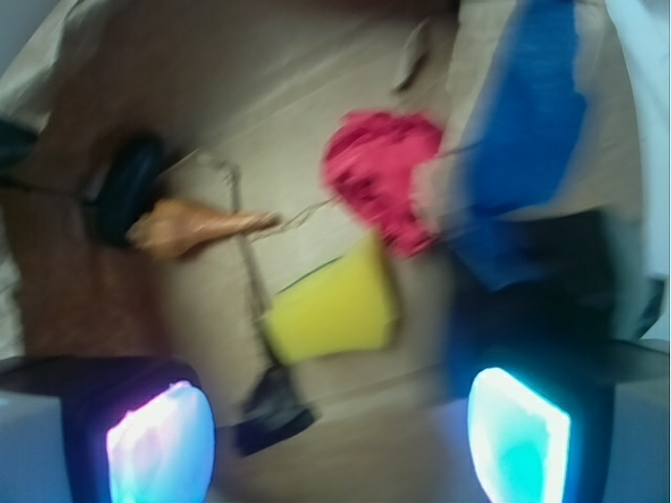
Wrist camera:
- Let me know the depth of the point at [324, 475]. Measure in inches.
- Approximately 6.7 inches.
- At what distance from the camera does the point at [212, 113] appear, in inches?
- Depth: 7.8 inches.
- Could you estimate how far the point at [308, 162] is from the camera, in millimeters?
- 183 millimeters from the camera.
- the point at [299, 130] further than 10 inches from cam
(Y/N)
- N
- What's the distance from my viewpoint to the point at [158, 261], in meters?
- 0.207 meters or so.
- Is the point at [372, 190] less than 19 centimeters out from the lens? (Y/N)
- Y
